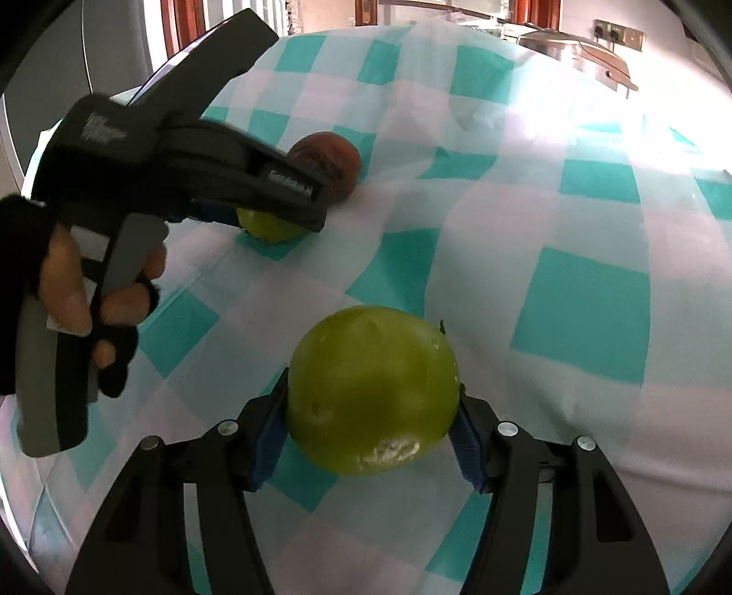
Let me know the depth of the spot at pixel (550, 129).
I'd estimate 17.5 centimetres.
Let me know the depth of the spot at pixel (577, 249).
I'd estimate 10.5 centimetres.
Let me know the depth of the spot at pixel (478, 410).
I'd estimate 8.2 centimetres.
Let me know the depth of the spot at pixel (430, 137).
I'd estimate 22.5 centimetres.
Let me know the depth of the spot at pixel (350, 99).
I'd estimate 24.0 centimetres.
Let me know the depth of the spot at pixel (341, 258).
I'd estimate 19.3 centimetres.
